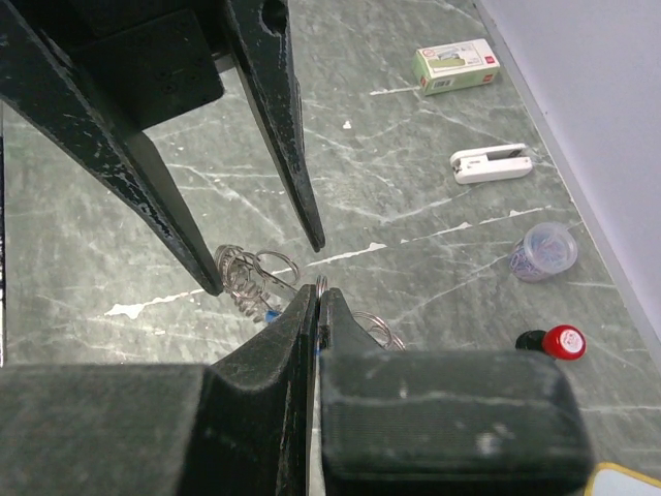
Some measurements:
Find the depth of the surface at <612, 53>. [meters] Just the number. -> 0.480
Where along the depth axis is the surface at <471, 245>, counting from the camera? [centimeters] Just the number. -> 51.3
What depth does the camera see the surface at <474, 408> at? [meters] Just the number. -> 0.031
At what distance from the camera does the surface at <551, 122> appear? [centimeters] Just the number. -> 59.7
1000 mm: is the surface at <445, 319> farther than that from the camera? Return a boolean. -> False
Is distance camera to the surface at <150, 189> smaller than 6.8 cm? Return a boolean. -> False
